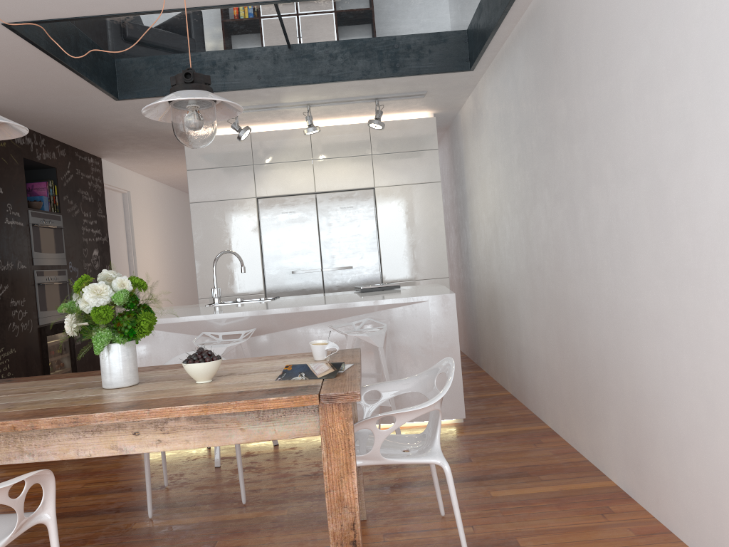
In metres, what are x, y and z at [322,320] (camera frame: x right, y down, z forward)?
(-0.28, 0.31, 4.15)

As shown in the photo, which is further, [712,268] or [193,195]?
[193,195]

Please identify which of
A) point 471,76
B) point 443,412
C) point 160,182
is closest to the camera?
point 443,412

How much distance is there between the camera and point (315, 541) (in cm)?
258

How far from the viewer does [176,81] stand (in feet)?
7.71

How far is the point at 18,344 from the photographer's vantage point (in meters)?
4.95

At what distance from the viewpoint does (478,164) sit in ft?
17.9

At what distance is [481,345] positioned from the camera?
6.03m

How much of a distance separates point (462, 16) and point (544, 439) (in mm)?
2932

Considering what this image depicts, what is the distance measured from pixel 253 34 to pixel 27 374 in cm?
319

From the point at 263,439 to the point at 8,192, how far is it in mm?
4090

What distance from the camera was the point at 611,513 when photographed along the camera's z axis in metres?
2.61

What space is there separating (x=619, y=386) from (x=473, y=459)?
98 cm

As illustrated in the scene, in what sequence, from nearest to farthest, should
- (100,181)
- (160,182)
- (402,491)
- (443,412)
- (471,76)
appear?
(402,491), (443,412), (471,76), (100,181), (160,182)

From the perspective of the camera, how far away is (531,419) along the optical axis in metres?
4.14

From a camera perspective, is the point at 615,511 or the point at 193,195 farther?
the point at 193,195

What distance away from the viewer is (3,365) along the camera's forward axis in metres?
4.72

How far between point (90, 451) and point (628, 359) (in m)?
2.09

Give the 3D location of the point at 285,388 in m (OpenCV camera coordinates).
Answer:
(-0.26, 0.37, 2.05)

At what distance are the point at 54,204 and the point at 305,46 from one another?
9.24 ft

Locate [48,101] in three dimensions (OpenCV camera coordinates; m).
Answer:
(-2.34, -1.27, 4.67)

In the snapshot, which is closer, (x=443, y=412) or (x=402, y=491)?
(x=402, y=491)

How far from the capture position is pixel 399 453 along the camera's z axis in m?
2.45
